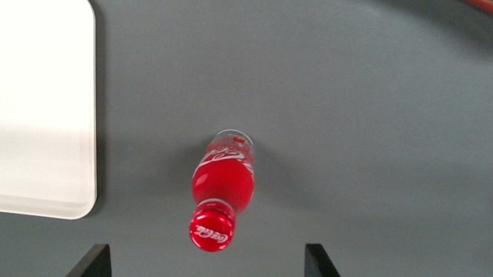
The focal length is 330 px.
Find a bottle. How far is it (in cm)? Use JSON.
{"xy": [222, 185], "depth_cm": 24.4}
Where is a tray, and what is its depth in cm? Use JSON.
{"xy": [21, 37], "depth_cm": 36.6}
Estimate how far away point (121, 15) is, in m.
0.357
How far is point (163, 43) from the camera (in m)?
0.361
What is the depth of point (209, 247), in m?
0.204
